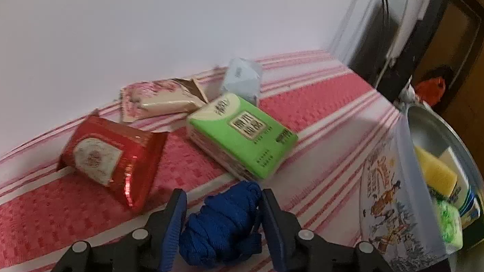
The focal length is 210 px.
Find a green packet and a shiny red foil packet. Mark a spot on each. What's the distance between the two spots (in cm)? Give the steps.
Green packet: at (235, 132), depth ≈ 13.7 cm
Shiny red foil packet: at (119, 157), depth ≈ 11.5 cm
Difference across the image ≈ 7.1 cm
Depth difference = 13.7 − 11.5 = 2.2 cm
Straight-line distance = √(difference across the image² + depth difference²) = √(7.1² + 2.2²) = 7.4 cm
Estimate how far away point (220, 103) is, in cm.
15.2
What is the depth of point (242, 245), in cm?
9.4
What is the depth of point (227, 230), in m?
0.094
